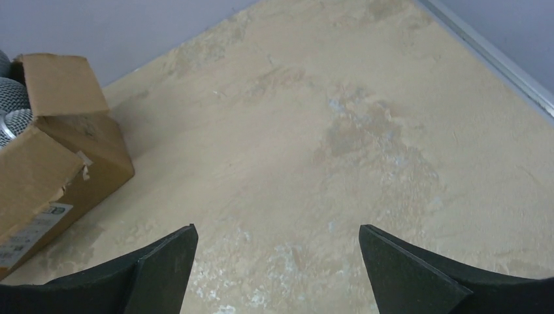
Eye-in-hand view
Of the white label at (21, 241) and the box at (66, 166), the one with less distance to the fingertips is the box.
